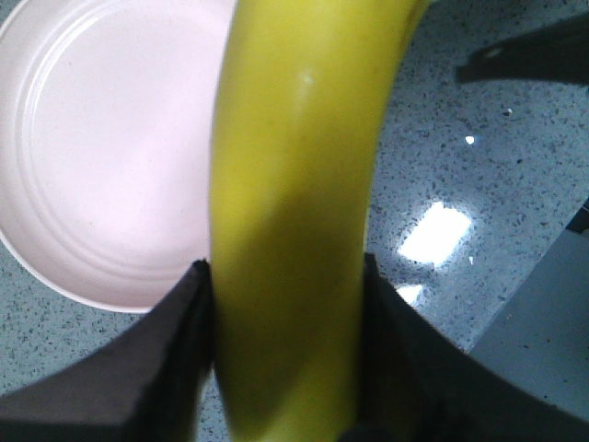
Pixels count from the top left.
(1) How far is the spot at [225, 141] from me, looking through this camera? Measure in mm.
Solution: 100
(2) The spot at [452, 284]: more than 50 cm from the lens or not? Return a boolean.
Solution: False
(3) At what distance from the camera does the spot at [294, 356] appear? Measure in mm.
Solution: 102
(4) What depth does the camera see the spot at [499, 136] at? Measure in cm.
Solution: 24
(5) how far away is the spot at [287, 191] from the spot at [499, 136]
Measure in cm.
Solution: 19
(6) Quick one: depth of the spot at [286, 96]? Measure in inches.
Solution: 4
